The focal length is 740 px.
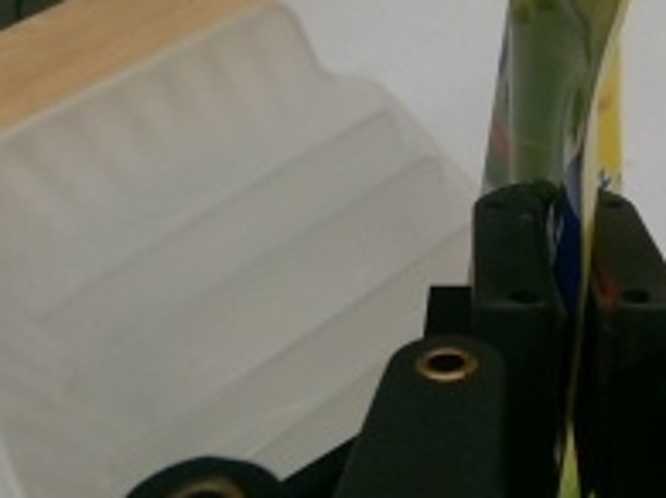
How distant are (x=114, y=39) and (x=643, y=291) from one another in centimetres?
38.8

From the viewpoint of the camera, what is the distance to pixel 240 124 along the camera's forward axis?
0.892ft

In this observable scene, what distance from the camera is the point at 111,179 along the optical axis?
26.2 centimetres

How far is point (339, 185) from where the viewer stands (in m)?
0.31

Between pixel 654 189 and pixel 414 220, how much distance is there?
9.9cm

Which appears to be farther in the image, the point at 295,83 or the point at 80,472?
the point at 295,83

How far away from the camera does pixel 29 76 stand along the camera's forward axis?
1.352 ft

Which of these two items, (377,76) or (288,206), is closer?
(288,206)

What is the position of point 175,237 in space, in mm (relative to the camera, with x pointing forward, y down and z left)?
(294, -5, 57)

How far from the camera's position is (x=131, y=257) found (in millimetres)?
291

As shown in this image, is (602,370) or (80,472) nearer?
(602,370)

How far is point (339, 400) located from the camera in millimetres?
267

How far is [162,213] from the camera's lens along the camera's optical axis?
0.28m

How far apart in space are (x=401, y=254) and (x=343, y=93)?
66 millimetres

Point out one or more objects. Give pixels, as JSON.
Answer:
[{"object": "pouch", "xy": [565, 52]}]

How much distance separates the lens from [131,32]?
0.42m

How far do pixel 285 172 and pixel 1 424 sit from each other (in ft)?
0.48

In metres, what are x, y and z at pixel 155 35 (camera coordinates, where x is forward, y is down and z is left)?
(0.413, -0.114, 0.092)
